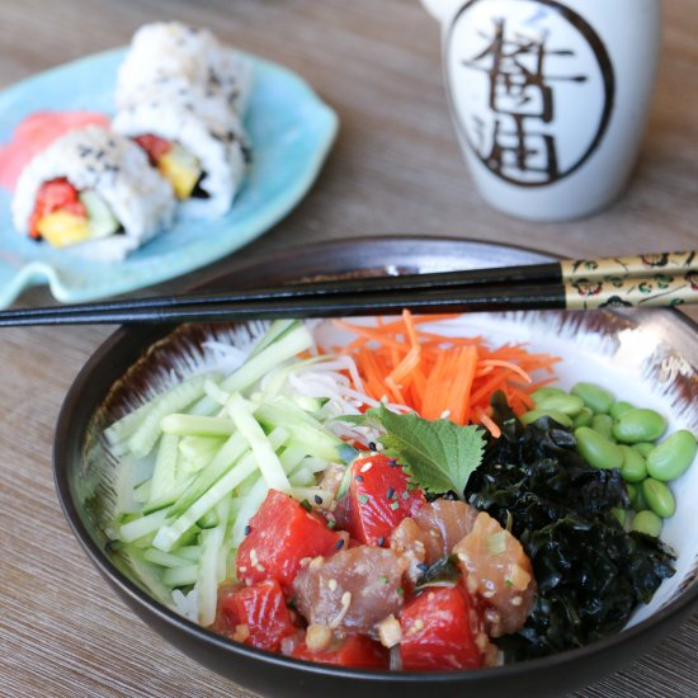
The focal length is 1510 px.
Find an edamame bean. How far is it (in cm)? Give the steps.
Location: (638, 425)
Edges: (613, 429), (665, 423)
Size in pixels = sqrt((665 - 613)**2 + (429 - 423)**2) = 52 px
Physical size ~ 1.7 cm
Depth = focal length * physical size / size in pixels = 1510 * 1.7 / 52 = 49.4 cm
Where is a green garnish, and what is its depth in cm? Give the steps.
Location: (432, 448)
Edges: (367, 415), (474, 470)
Size in pixels = sqrt((474 - 367)**2 + (470 - 415)**2) = 120 px
Physical size ~ 3.5 cm
Depth = focal length * physical size / size in pixels = 1510 * 3.5 / 120 = 44.0 cm
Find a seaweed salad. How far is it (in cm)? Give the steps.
Location: (565, 536)
Edges: (499, 394), (608, 632)
Size in pixels = sqrt((608 - 499)**2 + (632 - 394)**2) = 262 px
Physical size ~ 7.5 cm
Depth = focal length * physical size / size in pixels = 1510 * 7.5 / 262 = 43.2 cm
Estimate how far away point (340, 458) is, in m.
0.464
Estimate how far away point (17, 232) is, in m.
0.622
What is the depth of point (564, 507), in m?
0.443
